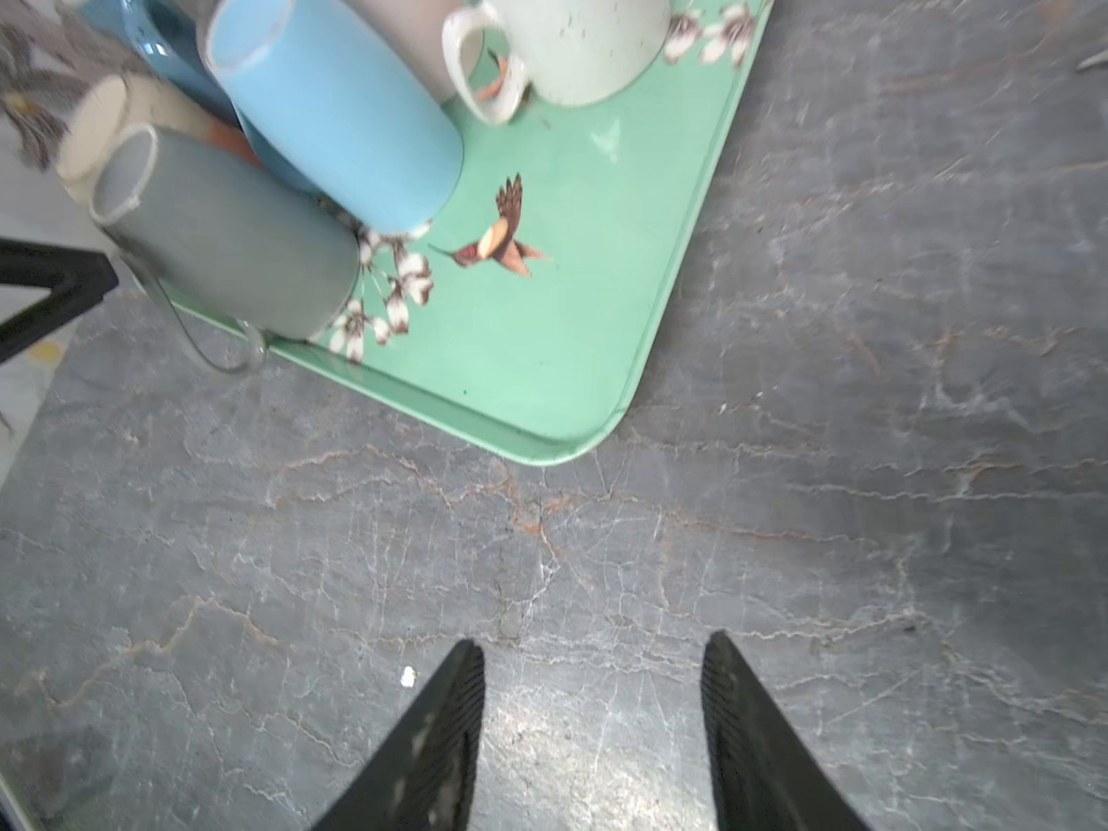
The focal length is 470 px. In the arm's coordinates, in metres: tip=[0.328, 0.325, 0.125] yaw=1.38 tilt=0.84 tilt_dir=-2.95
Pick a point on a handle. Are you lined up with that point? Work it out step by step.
Handle: at (507, 102)
Where the gripper would land if lowered vertically: (688, 608)
Gap right in the image ≈ -0.080 m
Gap up in the image ≈ 0.252 m
Image right, in the arm's axes = (cos(yaw), sin(yaw)) = (cos(1.38), sin(1.38)) = (0.190, 0.982)
Image up, in the arm's axes = (-sin(yaw), cos(yaw)) = (-0.982, 0.190)
Move = gap right × image right + gap up × image up = -0.080 × (0.190, 0.982) + 0.252 × (-0.982, 0.190) = (-0.263, -0.031) m
New position = tip + move = (0.328, 0.325) + (-0.263, -0.031) = (0.065, 0.294) m
Length of the move = √((-0.263)² + (-0.031)²) = 0.265 m
Lined up (within 0.02 m)? 0.265 ≥ 0.02, so no
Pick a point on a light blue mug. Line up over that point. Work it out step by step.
Light blue mug: at (318, 82)
Where the gripper would land if lowered vertically: (688, 608)
Gap right in the image ≈ -0.135 m
Gap up in the image ≈ 0.213 m
Image right, in the arm's axes = (cos(yaw), sin(yaw)) = (cos(1.38), sin(1.38)) = (0.190, 0.982)
Image up, in the arm's axes = (-sin(yaw), cos(yaw)) = (-0.982, 0.190)
Move = gap right × image right + gap up × image up = -0.135 × (0.190, 0.982) + 0.213 × (-0.982, 0.190) = (-0.235, -0.092) m
New position = tip + move = (0.328, 0.325) + (-0.235, -0.092) = (0.093, 0.233) m
Length of the move = √((-0.235)² + (-0.092)²) = 0.252 m
Lined up before moving (within 0.02 m)? 0.252 ≥ 0.02, so no
